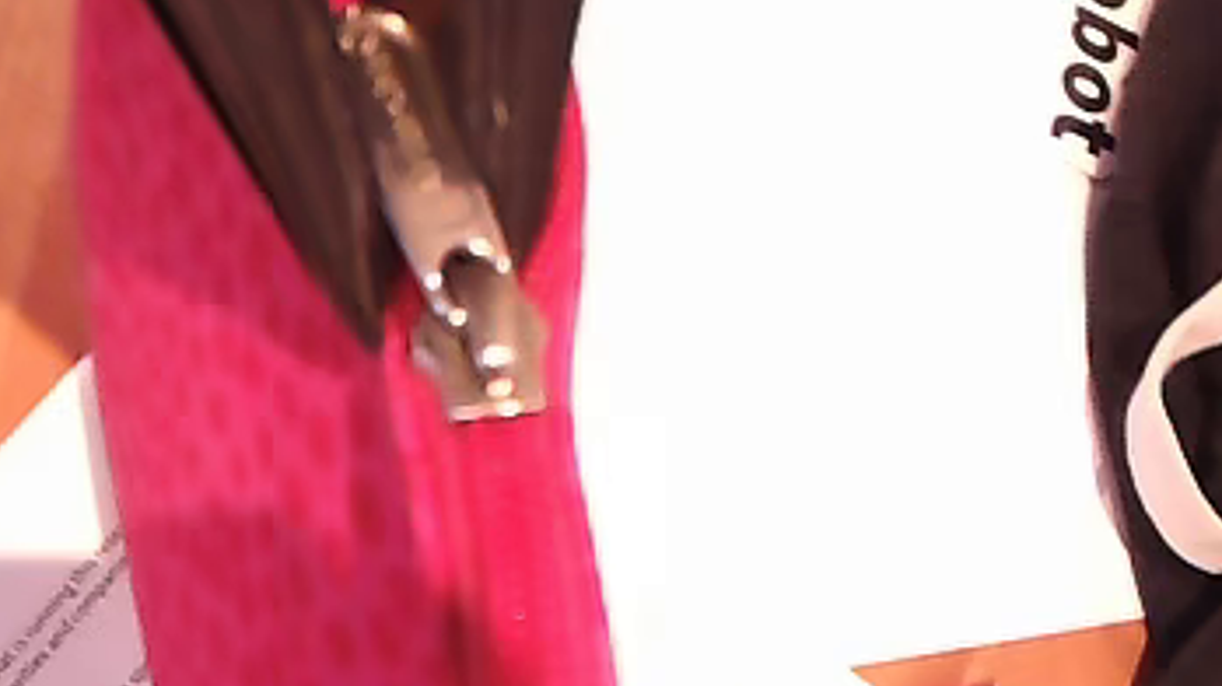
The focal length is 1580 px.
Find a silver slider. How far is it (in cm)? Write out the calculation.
Location: (477, 341)
Endpoints: (403, 24), (497, 415)
Size in pixels = √((497 − 403)² + (415 − 24)²) = 402 px
Actual size ≈ 3.1 cm
Depth = focal length × actual size ÷ size in pixels = 1580 × 3.1 ÷ 402 = 12.2 cm
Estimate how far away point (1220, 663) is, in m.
0.37
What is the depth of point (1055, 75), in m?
0.42
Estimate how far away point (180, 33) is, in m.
0.11
